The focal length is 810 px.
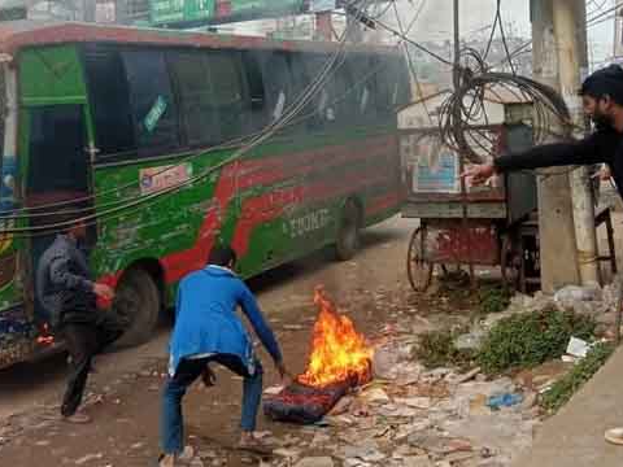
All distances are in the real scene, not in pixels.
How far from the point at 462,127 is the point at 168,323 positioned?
380cm

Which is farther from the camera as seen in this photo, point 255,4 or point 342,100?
point 255,4

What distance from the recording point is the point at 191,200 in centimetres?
843

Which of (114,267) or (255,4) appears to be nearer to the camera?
(114,267)

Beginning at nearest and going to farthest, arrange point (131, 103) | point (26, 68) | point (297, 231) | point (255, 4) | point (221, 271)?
point (221, 271) < point (26, 68) < point (131, 103) < point (297, 231) < point (255, 4)

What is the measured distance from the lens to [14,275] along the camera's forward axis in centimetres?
625

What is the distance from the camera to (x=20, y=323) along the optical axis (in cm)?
629

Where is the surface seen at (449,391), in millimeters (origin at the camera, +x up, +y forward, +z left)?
(-1168, 6052, -1022)

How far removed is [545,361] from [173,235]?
3.81 meters

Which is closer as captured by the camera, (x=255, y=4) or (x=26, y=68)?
(x=26, y=68)

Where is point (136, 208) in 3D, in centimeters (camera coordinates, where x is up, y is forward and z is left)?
(24, 759, 164)

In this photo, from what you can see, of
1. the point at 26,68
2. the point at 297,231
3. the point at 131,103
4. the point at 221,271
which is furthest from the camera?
the point at 297,231

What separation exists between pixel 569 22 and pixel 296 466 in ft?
16.4

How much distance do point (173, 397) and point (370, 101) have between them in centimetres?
867

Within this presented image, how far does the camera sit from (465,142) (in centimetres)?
742

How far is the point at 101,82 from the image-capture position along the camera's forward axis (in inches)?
287

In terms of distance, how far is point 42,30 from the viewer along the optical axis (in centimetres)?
667

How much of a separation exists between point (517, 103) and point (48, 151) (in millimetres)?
4830

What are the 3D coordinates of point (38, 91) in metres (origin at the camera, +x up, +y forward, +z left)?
(1.15, 6.50, 2.21)

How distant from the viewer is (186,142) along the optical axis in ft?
27.4

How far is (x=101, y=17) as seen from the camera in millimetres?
21209

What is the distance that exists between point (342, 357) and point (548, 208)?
274 centimetres

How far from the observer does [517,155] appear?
4.10 metres
